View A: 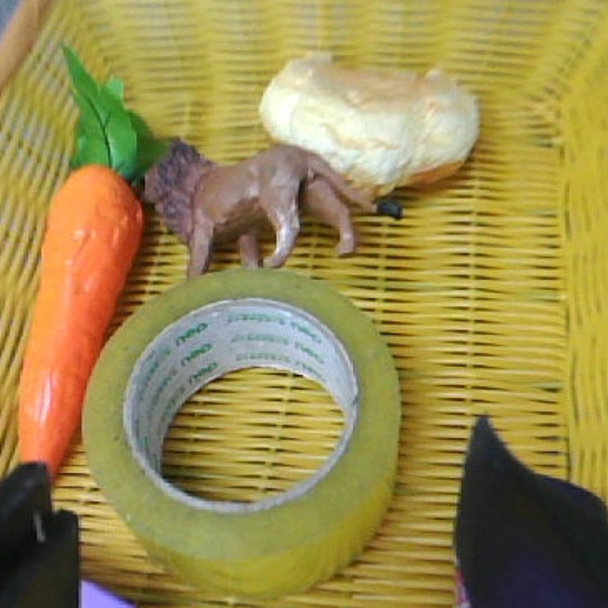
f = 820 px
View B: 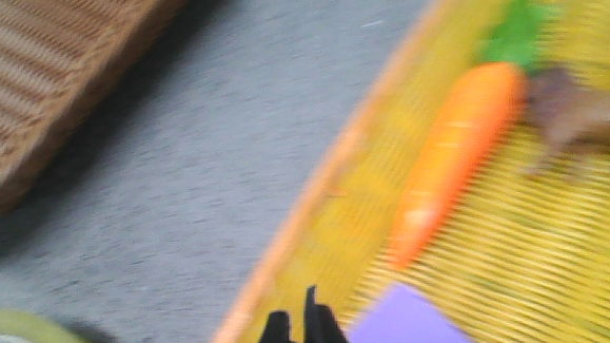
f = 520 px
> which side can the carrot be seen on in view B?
right
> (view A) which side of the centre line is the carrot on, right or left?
left
